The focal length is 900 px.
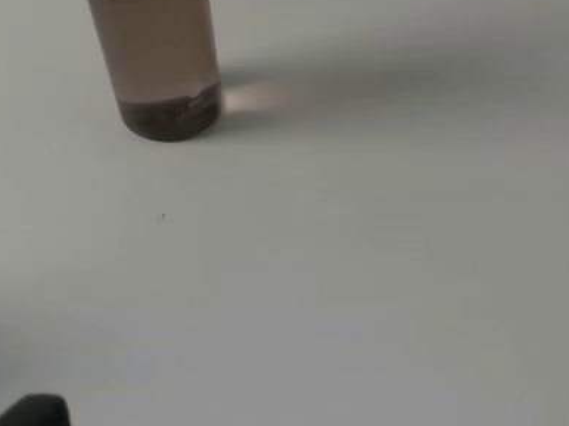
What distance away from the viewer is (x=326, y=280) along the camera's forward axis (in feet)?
1.534

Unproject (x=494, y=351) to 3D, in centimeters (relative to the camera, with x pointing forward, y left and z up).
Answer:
(43.0, -10.1, -6.6)

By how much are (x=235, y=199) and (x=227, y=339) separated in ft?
0.333

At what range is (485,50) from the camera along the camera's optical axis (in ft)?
2.020

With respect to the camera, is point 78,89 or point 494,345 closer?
point 494,345

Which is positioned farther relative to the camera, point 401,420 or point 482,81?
point 482,81

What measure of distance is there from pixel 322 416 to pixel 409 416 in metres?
0.039

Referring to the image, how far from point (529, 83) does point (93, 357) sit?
33.1 centimetres

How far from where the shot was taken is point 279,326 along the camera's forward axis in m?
0.447

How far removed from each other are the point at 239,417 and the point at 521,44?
349mm

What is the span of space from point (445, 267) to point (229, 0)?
0.310 m

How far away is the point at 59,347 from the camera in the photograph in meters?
0.446

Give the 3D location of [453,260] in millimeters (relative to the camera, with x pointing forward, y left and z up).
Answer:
(474, -90, -25)

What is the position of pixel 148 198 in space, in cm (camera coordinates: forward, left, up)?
(52.2, 7.9, 0.9)

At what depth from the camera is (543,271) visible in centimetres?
46.5

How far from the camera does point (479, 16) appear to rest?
25.48 inches

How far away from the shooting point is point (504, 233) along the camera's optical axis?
486 mm

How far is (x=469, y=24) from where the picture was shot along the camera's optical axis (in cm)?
64.1

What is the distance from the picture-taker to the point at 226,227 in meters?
0.500

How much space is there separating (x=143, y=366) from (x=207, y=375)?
31 mm

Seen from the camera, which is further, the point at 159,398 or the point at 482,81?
the point at 482,81
